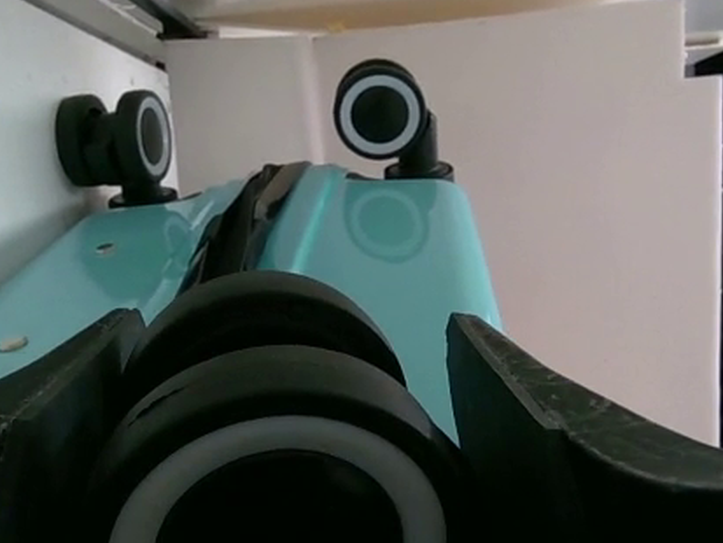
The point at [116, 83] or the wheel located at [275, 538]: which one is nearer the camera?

The wheel located at [275, 538].

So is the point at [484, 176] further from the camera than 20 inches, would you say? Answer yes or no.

Yes.

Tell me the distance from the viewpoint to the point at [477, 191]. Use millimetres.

728 millimetres.

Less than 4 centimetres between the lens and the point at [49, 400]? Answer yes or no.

No.

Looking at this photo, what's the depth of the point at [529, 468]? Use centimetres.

9.0 centimetres.

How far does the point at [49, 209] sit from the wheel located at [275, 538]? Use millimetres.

311 millimetres.

